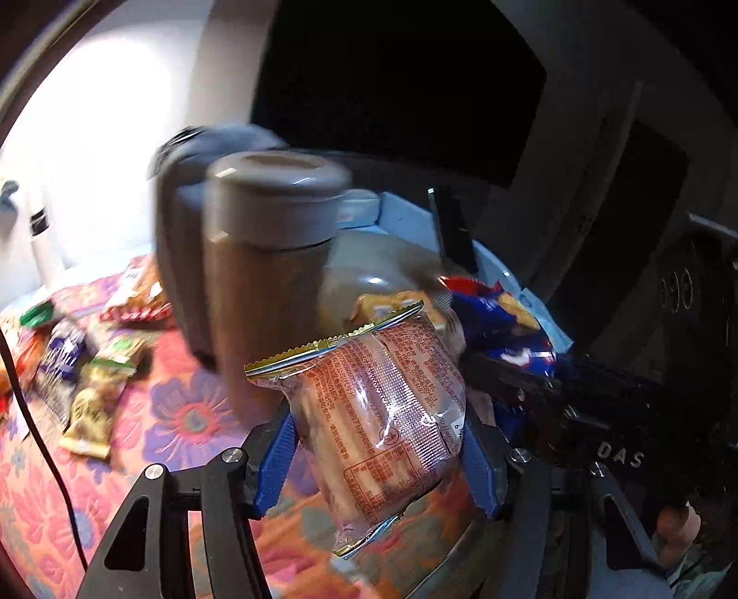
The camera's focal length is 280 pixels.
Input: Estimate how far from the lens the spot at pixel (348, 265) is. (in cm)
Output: 40.8 centimetres
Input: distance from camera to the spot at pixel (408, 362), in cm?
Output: 10.8 centimetres
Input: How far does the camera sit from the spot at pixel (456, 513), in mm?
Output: 189 millimetres
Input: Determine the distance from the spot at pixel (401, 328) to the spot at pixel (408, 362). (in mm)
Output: 18 millimetres
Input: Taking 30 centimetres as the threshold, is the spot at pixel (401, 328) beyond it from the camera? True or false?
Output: False
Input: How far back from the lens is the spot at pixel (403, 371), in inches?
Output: 4.1 inches
